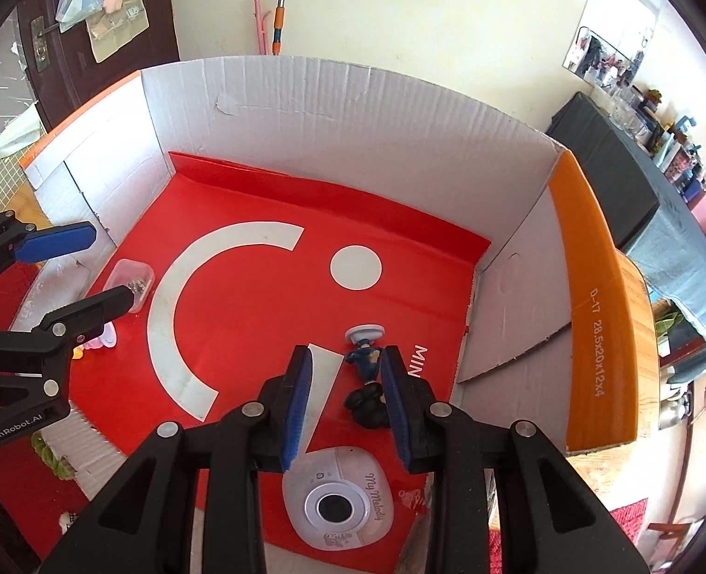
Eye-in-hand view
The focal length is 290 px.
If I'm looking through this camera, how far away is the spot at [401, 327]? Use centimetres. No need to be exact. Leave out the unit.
16
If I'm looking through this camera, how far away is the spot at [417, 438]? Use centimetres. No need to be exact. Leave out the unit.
7
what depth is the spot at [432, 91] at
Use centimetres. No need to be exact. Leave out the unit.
11
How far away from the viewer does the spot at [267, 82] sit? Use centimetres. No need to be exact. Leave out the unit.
12
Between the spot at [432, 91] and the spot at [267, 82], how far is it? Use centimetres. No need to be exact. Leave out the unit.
9
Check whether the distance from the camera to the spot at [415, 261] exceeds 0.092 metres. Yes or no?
Yes.
